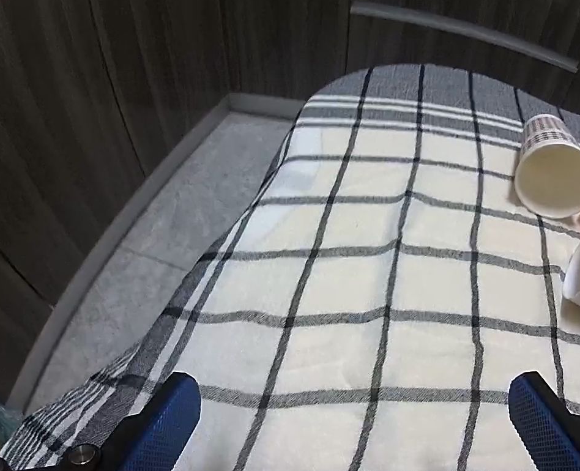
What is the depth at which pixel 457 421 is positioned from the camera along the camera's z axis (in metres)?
0.18

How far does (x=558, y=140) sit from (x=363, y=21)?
2.545 ft

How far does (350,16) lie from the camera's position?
0.85 meters

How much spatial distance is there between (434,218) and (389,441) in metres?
0.17

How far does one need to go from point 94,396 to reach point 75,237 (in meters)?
0.68

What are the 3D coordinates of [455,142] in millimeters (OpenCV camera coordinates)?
(159, -95, 337)

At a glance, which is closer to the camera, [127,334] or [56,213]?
[56,213]

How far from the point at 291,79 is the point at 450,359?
1.03 m

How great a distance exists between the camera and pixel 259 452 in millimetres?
173

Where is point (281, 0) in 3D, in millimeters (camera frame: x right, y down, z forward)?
(-49, -637, 880)

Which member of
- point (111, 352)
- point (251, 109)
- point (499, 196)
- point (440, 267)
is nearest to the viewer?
point (440, 267)

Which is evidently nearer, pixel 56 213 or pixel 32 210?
pixel 32 210

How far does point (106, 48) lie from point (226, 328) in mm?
717

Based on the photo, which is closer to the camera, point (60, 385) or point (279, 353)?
point (279, 353)

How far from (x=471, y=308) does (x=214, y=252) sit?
18.1 cm

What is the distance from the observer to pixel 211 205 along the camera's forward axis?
98.9 cm

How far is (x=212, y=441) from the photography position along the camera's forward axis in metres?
0.18

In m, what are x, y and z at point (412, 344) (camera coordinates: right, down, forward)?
(0.073, 0.065, 0.210)

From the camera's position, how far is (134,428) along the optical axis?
8.0cm

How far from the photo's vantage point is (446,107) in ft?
1.25

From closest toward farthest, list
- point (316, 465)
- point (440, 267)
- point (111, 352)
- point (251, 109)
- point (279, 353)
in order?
point (316, 465), point (279, 353), point (440, 267), point (111, 352), point (251, 109)

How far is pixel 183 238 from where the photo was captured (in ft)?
3.04

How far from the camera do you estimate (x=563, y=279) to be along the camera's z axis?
0.23m
